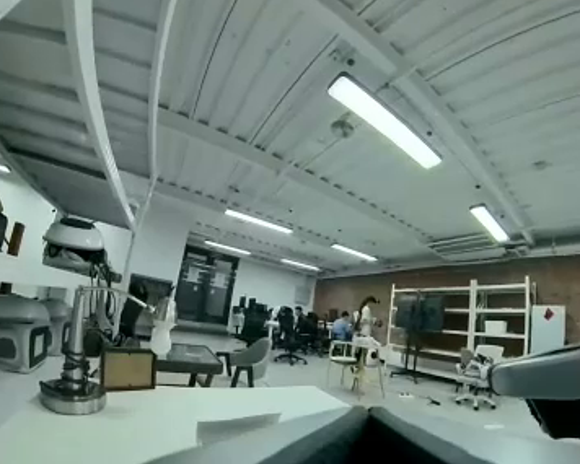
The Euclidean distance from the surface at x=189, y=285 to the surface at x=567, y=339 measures 7.25 m.
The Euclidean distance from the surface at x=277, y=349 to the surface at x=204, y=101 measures 4.48 m.
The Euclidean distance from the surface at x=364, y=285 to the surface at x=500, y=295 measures 2.94 m.
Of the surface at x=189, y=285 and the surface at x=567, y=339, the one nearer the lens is the surface at x=567, y=339.
